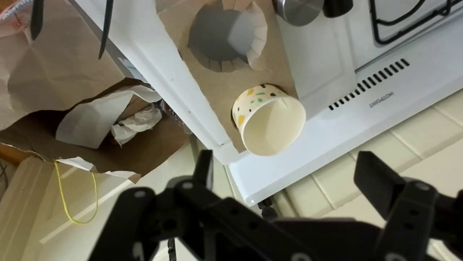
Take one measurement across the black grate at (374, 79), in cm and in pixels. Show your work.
Real size ≈ 16.5 cm
Endpoints: (328, 106), (407, 61)
Apparent size = √((407 - 328)² + (106 - 61)²) = 91 px
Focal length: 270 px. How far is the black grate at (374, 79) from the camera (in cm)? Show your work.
Distance = focal length × real size / apparent size = 270 × 16.5 / 91 = 49.0 cm
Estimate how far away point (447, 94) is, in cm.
46.5
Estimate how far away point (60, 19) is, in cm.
55.4
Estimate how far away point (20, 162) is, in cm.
153.6
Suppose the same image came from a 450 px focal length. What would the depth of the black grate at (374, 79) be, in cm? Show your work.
Distance = focal length × real size / apparent size = 450 × 16.5 / 91 = 81.6 cm
